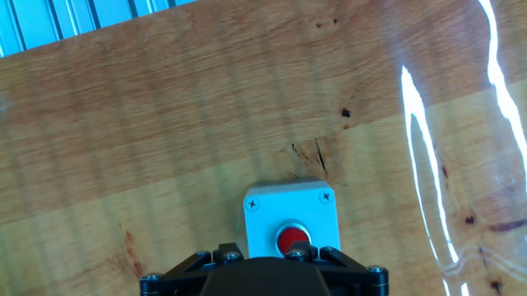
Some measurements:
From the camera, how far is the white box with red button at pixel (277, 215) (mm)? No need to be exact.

300 mm

